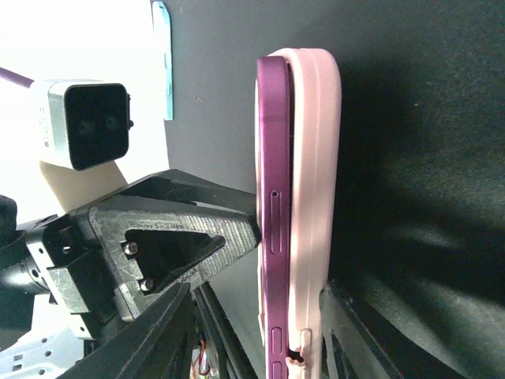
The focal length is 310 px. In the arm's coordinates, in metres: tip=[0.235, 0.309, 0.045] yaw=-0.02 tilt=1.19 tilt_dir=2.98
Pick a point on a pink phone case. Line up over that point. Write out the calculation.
Pink phone case: pixel (312, 197)
Going straight down, the gripper lands at: (280, 292)
Error right in the image: about 0.005 m
Error up in the image: about 0.032 m
Image right, in the arm's axes = (cos(yaw), sin(yaw)) = (cos(-0.02), sin(-0.02)) = (1.000, -0.020)
Image up, in the arm's axes = (-sin(yaw), cos(yaw)) = (0.020, 1.000)
Move = error right * image right + error up * image up = 0.005 * (1.000, -0.020) + 0.032 * (0.020, 1.000) = (0.006, 0.032) m
Goal = tip + move = (0.235, 0.309) + (0.006, 0.032) = (0.241, 0.341) m
Distance to move = sqrt(0.006^2 + 0.032^2) = 0.033 m
Lined up before the move (within 0.02 m)? 0.033 >= 0.02, so no
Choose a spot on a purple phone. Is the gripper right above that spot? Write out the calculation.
Purple phone: pixel (272, 197)
Going straight down, the gripper lands at: (280, 292)
Error right in the image: about -0.003 m
Error up in the image: about 0.031 m
Image right, in the arm's axes = (cos(yaw), sin(yaw)) = (cos(-0.02), sin(-0.02)) = (1.000, -0.020)
Image up, in the arm's axes = (-sin(yaw), cos(yaw)) = (0.020, 1.000)
Move = error right * image right + error up * image up = -0.003 * (1.000, -0.020) + 0.031 * (0.020, 1.000) = (-0.002, 0.031) m
Goal = tip + move = (0.235, 0.309) + (-0.002, 0.031) = (0.233, 0.340) m
Distance to move = sqrt((-0.002)^2 + 0.031^2) = 0.031 m
Lined up (within 0.02 m)? 0.031 >= 0.02, so no
